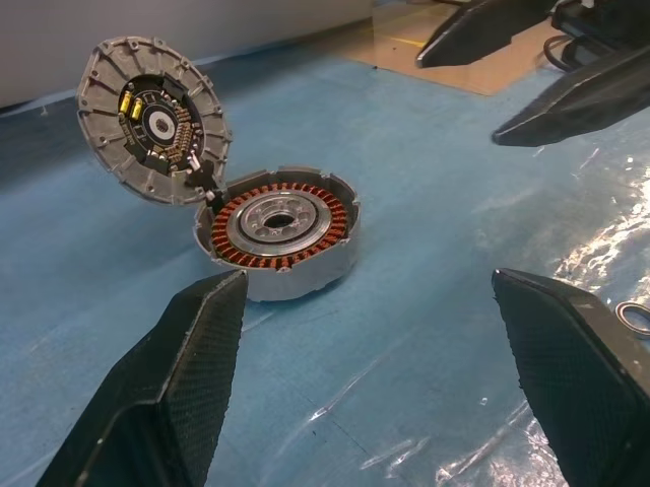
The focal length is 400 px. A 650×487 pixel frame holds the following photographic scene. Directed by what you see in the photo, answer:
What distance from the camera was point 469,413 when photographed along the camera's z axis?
0.562 ft

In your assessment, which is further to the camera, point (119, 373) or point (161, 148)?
point (161, 148)

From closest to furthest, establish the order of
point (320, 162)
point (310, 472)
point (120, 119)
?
point (310, 472) → point (120, 119) → point (320, 162)

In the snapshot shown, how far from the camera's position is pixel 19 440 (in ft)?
0.562

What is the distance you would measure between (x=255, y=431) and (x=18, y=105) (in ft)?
1.653

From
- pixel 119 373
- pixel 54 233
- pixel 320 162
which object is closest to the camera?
pixel 119 373

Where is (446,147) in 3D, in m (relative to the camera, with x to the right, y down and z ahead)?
(0.106, -0.088, 0.349)

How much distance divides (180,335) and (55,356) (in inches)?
7.07

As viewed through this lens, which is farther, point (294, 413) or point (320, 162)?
point (320, 162)

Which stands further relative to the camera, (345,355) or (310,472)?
(345,355)

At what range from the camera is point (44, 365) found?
0.199m

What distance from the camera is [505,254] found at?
0.803 ft

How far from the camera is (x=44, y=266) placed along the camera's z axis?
25.7cm

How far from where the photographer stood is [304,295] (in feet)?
0.743

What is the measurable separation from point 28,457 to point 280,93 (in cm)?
40.7

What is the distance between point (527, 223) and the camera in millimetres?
266

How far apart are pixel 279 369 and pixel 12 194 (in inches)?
11.63

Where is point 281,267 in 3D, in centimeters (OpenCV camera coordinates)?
(-2.2, 1.0, 20.5)

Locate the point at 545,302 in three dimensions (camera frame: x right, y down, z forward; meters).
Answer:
(0.046, 0.012, 0.082)

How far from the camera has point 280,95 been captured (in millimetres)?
458

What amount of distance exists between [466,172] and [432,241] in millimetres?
93

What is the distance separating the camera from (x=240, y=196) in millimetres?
261

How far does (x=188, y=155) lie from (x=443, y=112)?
27.3 centimetres
